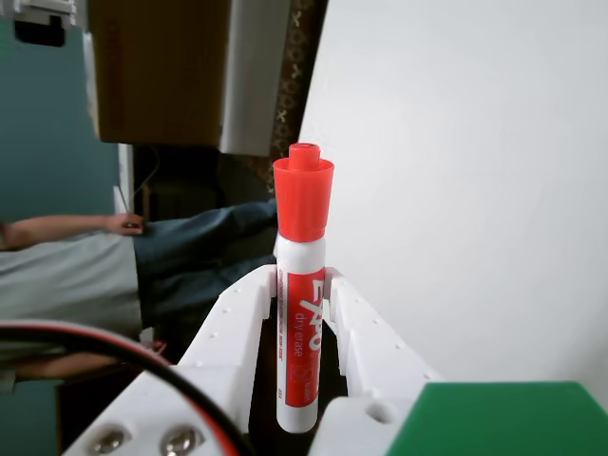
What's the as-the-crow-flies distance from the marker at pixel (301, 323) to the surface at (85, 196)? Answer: About 257.2 cm, straight-line.
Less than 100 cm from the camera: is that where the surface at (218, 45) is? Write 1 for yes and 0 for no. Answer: 1
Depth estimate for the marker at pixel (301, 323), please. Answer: Around 14.7 cm.
